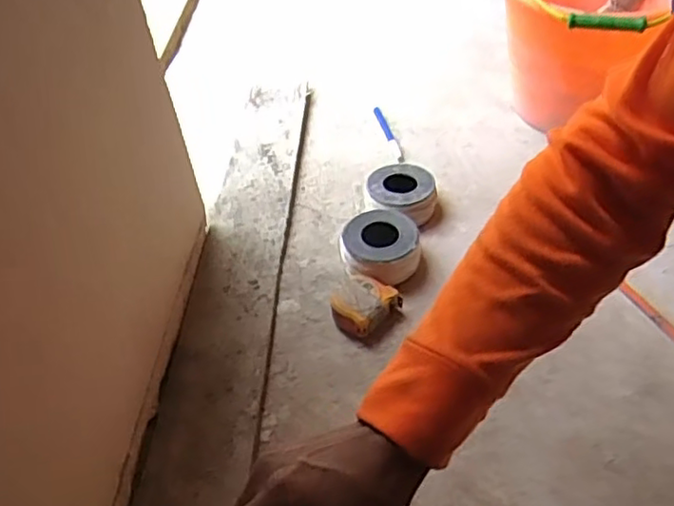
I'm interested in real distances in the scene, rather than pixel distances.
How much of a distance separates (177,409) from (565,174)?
43.5 centimetres

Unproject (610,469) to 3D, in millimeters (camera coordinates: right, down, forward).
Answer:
(240, 189, 583)

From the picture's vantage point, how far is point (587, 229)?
40.9cm

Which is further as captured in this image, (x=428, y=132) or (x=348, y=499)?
(x=428, y=132)

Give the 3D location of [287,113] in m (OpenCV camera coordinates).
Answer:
(-0.075, -0.212, 1.013)

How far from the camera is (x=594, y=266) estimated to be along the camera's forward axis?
417 millimetres

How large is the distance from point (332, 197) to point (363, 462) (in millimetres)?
520

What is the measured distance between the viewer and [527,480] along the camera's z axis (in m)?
0.585

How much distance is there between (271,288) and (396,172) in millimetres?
221

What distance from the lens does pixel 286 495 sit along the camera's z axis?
36.9cm

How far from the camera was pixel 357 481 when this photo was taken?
15.06 inches

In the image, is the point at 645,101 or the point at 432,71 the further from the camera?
the point at 432,71

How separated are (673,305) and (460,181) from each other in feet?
0.937

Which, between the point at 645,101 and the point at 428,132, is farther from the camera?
the point at 428,132

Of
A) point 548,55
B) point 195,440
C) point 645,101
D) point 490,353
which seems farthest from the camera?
point 548,55

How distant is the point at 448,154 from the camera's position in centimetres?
89.0

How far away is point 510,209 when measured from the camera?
1.395 feet

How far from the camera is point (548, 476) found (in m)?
0.586

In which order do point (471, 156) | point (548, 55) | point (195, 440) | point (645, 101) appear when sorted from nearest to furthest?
point (645, 101) < point (195, 440) < point (548, 55) < point (471, 156)

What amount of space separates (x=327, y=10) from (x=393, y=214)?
95.7 cm

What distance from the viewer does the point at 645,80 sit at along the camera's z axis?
37.1cm

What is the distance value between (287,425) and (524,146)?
0.475 meters

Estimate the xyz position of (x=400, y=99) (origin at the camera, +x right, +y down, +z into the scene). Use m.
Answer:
(0.168, -0.404, 1.753)
